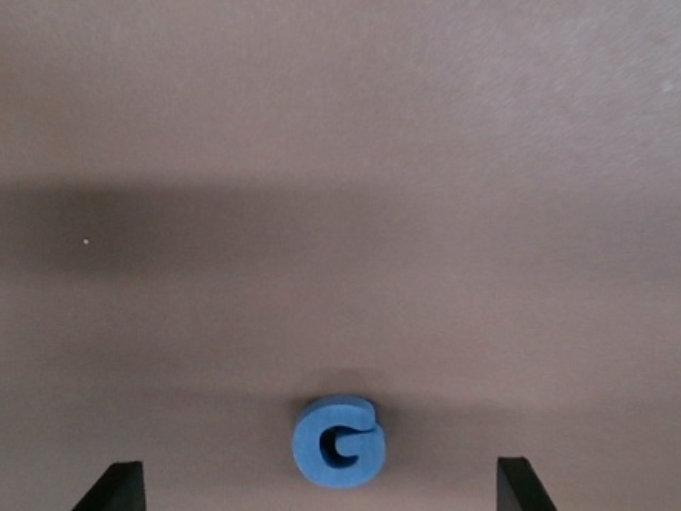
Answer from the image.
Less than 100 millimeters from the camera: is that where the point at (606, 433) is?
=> No.
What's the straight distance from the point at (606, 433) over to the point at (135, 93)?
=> 196 millimeters.
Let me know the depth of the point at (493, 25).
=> 182 millimeters.
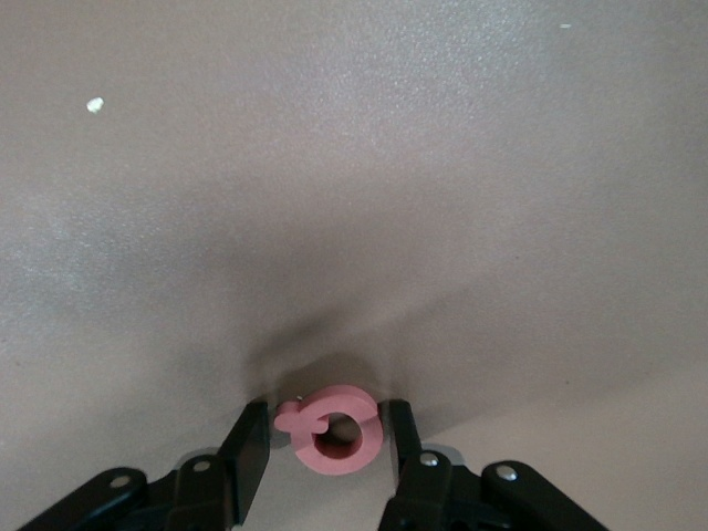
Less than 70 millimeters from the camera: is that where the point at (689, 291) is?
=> No.
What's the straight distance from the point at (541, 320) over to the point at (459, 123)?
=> 73 millimeters.
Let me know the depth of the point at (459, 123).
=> 133 millimeters.
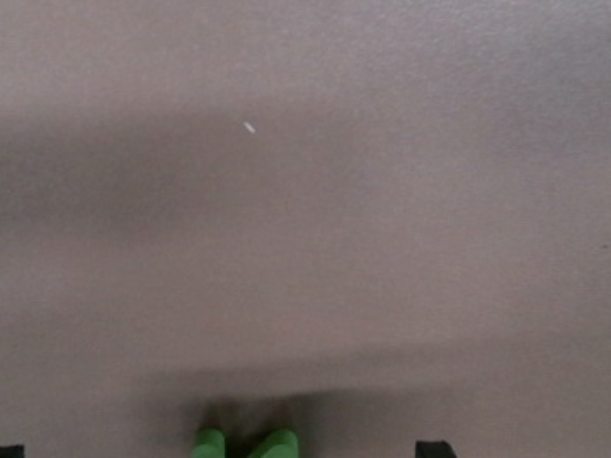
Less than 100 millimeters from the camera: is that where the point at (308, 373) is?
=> No.
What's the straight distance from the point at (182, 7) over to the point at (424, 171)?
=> 73 millimeters.
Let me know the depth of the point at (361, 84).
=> 164 millimeters.
